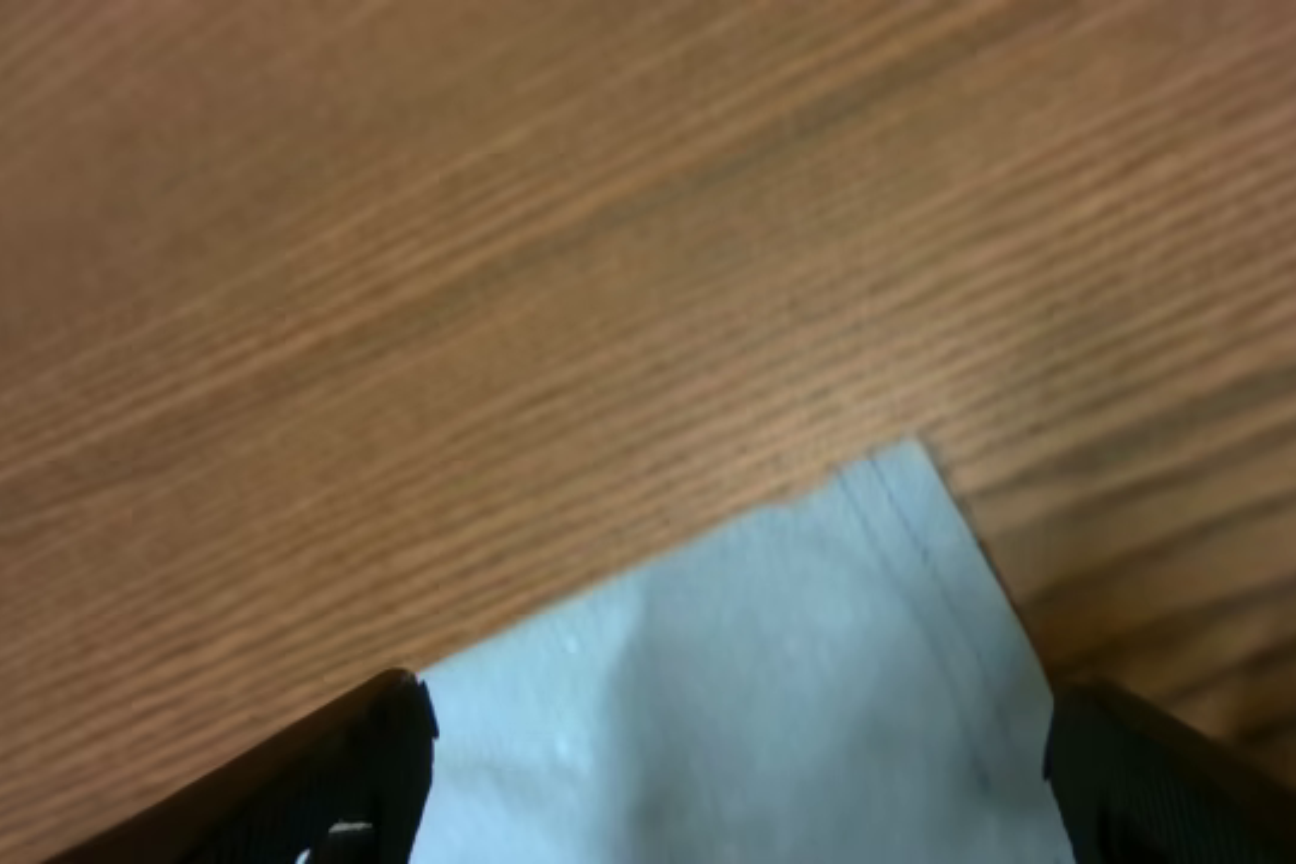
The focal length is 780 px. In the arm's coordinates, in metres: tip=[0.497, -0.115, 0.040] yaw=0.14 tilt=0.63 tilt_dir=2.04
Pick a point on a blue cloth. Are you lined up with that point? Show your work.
Blue cloth: pixel (771, 706)
Where the gripper would land if it went straight down: (799, 666)
Offset right in the picture: about -0.005 m
Offset up in the picture: about -0.006 m
Picture right, in the arm's axes = (cos(yaw), sin(yaw)) = (cos(0.14), sin(0.14)) = (0.990, 0.140)
Picture up, in the arm's axes = (-sin(yaw), cos(yaw)) = (-0.140, 0.990)
Move = offset right * picture right + offset up * picture up = -0.005 * (0.990, 0.140) + (-0.006) * (-0.140, 0.990) = (-0.004, -0.007) m
Target = tip + move = (0.497, -0.115) + (-0.004, -0.007) = (0.493, -0.122) m
Distance to move = sqrt((-0.004)^2 + (-0.007)^2) = 0.008 m
Lined up (within 0.02 m)? 0.008 < 0.02, so yes
